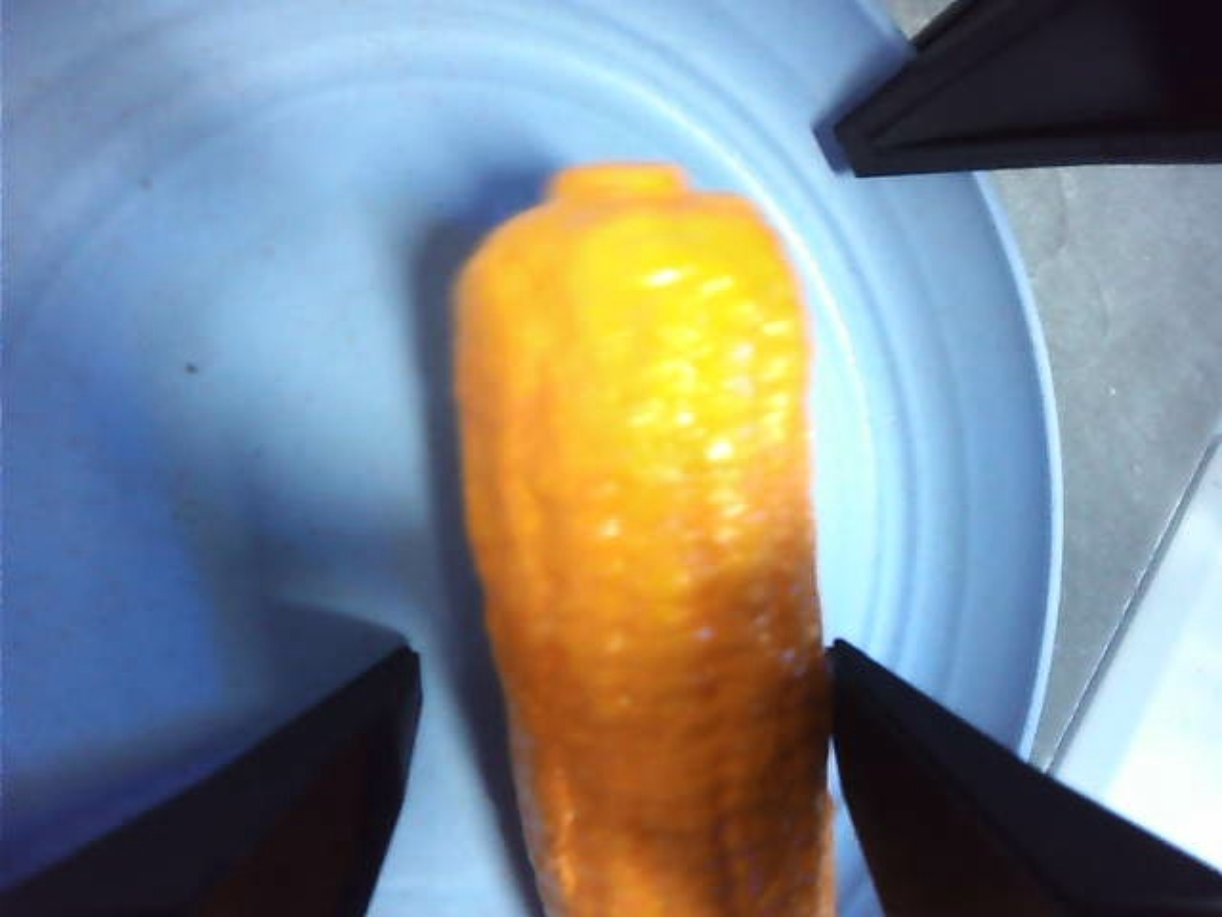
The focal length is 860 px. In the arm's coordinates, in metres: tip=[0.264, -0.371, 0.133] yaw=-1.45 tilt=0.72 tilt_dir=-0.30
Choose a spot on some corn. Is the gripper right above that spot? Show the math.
Corn: pixel (650, 572)
Spot straight below the gripper: (632, 668)
Gap right in the picture ≈ -0.006 m (measured parallel to the ground, though from here the point appears right of the landing spot)
Gap up in the picture ≈ 0.010 m
Picture right, in the arm's axes = (cos(yaw), sin(yaw)) = (cos(-1.45), sin(-1.45)) = (0.121, -0.993)
Picture up, in the arm's axes = (-sin(yaw), cos(yaw)) = (0.993, 0.121)
Move = gap right × picture right + gap up × picture up = -0.006 × (0.121, -0.993) + 0.010 × (0.993, 0.121) = (0.009, 0.007) m
Goal = tip + move = (0.264, -0.371) + (0.009, 0.007) = (0.273, -0.364) m
Distance to move = √(0.009² + 0.007²) = 0.011 m
Lined up (within 0.02 m)? 0.011 < 0.02, so yes
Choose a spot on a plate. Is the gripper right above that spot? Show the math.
Plate: pixel (230, 289)
Spot straight below the gripper: (632, 668)
Gap right in the picture ≈ -0.060 m
Gap up in the picture ≈ 0.056 m
Picture right, in the arm's axes = (cos(yaw), sin(yaw)) = (cos(-1.45), sin(-1.45)) = (0.121, -0.993)
Picture up, in the arm's axes = (-sin(yaw), cos(yaw)) = (0.993, 0.121)
Move = gap right × picture right + gap up × picture up = -0.060 × (0.121, -0.993) + 0.056 × (0.993, 0.121) = (0.048, 0.066) m
Goal = tip + move = (0.264, -0.371) + (0.048, 0.066) = (0.312, -0.305) m
Distance to move = √(0.048² + 0.066²) = 0.082 m
Lined up (within 0.02 m)? 0.082 ≥ 0.02, so no
